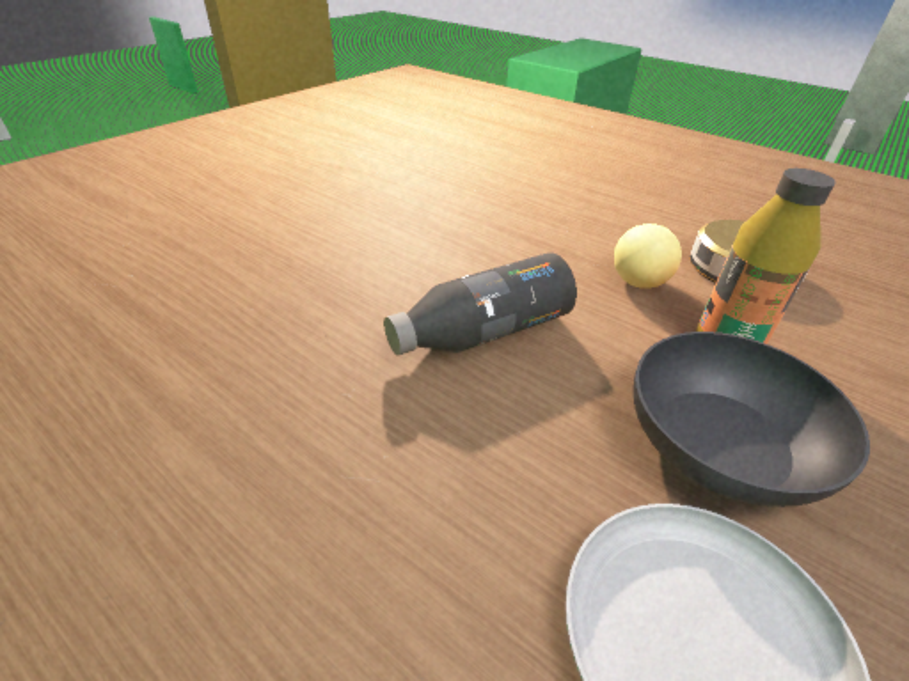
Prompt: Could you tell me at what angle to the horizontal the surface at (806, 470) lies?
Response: 38 deg

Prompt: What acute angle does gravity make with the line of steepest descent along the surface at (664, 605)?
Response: 90 deg

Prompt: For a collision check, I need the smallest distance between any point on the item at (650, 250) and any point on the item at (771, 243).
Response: 5 cm

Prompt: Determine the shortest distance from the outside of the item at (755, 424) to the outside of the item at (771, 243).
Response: 2 cm

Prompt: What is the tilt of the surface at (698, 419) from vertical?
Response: 90 deg

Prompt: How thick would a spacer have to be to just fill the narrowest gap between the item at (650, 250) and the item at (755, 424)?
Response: 10 cm

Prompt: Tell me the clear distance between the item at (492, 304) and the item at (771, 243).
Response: 10 cm

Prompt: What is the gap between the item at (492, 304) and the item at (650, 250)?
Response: 7 cm

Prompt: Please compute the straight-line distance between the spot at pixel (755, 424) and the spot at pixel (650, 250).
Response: 17 cm

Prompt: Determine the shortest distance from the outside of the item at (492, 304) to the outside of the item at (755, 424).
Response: 8 cm

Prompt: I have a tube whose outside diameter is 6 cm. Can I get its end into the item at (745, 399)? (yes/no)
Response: Yes

